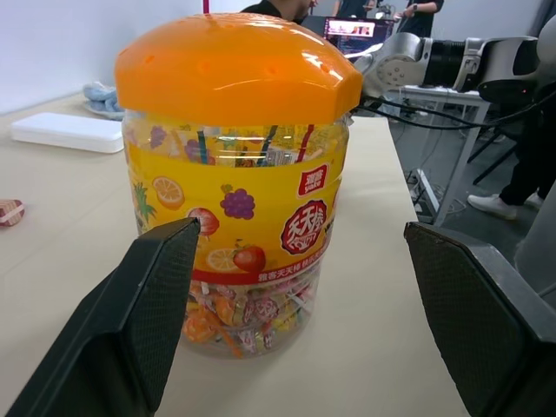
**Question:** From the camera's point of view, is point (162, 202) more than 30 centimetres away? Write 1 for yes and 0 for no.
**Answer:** 0

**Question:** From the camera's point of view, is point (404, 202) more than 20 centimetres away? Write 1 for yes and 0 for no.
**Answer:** 1

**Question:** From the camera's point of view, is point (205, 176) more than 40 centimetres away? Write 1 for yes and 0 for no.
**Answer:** 0

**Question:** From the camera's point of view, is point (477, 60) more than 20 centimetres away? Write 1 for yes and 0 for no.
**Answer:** 1

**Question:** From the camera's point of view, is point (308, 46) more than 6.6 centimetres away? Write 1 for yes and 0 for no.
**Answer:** 1

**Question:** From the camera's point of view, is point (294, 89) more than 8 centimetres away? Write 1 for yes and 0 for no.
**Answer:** 1

